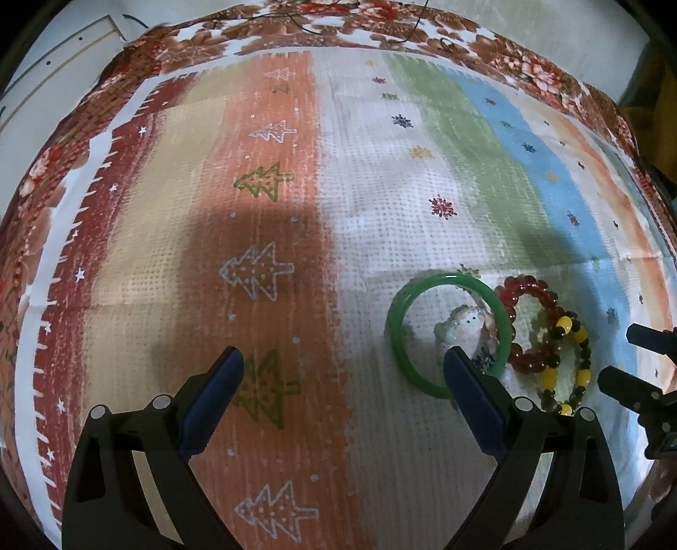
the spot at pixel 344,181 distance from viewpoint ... 179 mm
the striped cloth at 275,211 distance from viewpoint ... 163 mm
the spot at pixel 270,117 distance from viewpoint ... 208 mm
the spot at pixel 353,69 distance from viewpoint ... 274 mm
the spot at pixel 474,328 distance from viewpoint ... 142 mm
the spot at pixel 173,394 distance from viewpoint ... 110 mm
